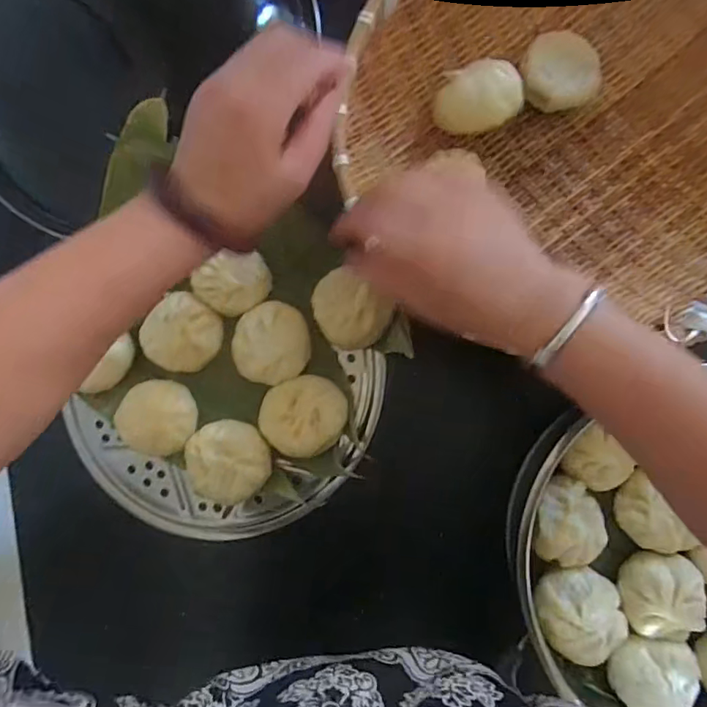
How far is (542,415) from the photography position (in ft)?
1.476

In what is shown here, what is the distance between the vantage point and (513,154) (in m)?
0.472

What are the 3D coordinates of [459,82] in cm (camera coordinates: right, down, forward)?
(8.8, -22.5, 41.6)

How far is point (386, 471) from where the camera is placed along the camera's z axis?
560 mm

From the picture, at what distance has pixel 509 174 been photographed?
47.3 centimetres

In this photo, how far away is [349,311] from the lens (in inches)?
17.06

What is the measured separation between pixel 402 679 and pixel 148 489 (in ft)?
0.976

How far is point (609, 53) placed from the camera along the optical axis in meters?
0.466

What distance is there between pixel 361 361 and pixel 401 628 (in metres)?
0.274

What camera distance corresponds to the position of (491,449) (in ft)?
1.613

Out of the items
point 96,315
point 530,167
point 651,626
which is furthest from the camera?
point 530,167

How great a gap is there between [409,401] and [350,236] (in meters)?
0.269

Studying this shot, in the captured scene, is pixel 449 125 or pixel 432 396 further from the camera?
pixel 432 396

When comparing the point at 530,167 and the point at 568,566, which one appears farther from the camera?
the point at 530,167

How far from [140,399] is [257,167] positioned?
272 millimetres

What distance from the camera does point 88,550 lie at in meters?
0.532

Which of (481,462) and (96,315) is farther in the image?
(481,462)

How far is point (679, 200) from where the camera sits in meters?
0.447

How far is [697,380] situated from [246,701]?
309 millimetres

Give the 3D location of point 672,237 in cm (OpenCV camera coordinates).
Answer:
(27.9, -10.2, 43.9)

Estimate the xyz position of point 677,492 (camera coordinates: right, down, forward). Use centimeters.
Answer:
(18.3, 7.8, 28.4)

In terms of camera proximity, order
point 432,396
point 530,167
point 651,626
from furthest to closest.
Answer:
point 432,396
point 530,167
point 651,626

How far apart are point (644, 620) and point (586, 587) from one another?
0.161ft
